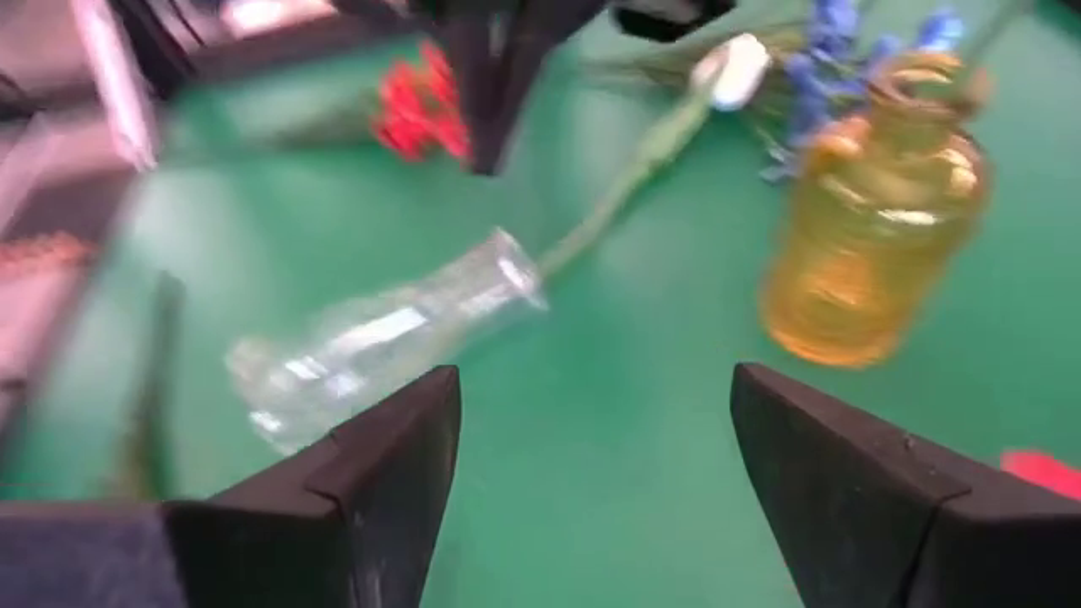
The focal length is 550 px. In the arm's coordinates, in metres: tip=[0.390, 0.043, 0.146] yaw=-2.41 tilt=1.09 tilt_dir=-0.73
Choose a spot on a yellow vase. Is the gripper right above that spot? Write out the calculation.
Yellow vase: pixel (890, 184)
Spot straight below the gripper: (634, 577)
Gap right in the picture ≈ 0.102 m
Gap up in the picture ≈ 0.090 m
Picture right, in the arm's axes = (cos(yaw), sin(yaw)) = (cos(-2.41), sin(-2.41)) = (-0.744, -0.668)
Picture up, in the arm's axes = (-sin(yaw), cos(yaw)) = (0.668, -0.744)
Move = gap right · picture right + gap up · picture up = 0.102 · (-0.744, -0.668) + 0.090 · (0.668, -0.744) = (-0.016, -0.135) m
Goal = tip + move = (0.390, 0.043) + (-0.016, -0.135) = (0.374, -0.092) m
Length of the move = √((-0.016)² + (-0.135)²) = 0.136 m
Lined up (within 0.02 m)? 0.136 ≥ 0.02, so no
